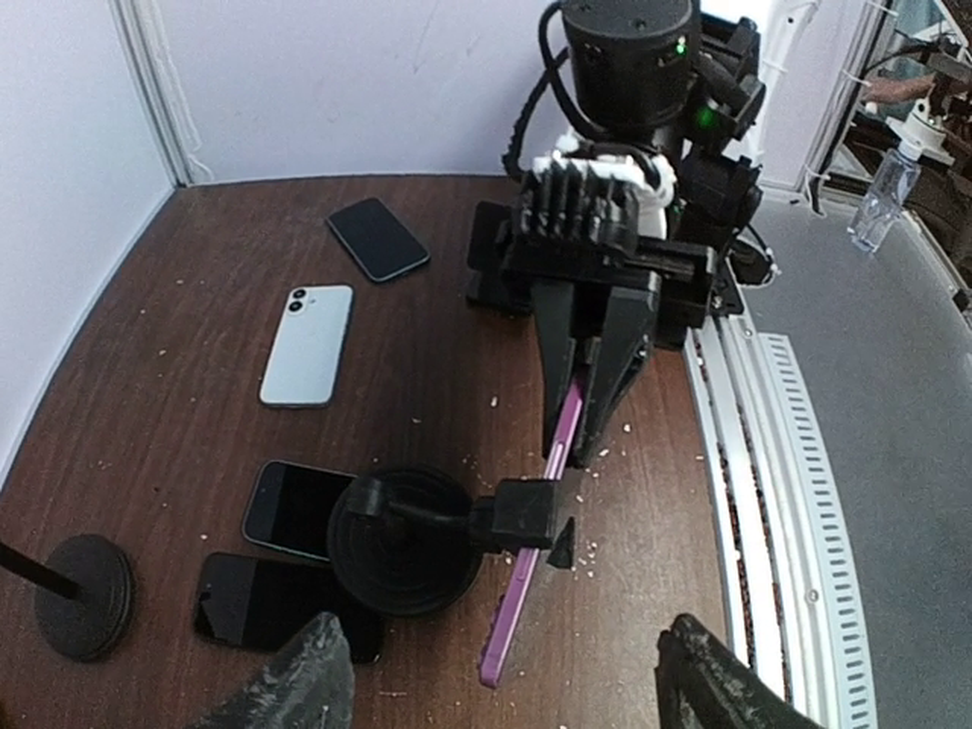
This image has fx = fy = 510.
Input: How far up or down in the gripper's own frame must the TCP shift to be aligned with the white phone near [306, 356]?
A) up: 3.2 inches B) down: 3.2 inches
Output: B)
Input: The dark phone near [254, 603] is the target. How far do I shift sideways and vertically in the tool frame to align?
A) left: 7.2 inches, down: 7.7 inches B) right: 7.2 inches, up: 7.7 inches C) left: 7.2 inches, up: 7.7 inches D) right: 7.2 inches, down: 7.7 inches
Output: A)
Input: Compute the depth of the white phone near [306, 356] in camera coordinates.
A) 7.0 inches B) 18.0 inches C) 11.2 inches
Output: B)
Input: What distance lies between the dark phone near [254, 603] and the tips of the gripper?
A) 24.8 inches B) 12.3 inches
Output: B)
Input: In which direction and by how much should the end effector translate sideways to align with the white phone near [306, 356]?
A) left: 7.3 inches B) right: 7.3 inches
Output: A)
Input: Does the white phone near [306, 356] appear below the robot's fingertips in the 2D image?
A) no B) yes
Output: A)
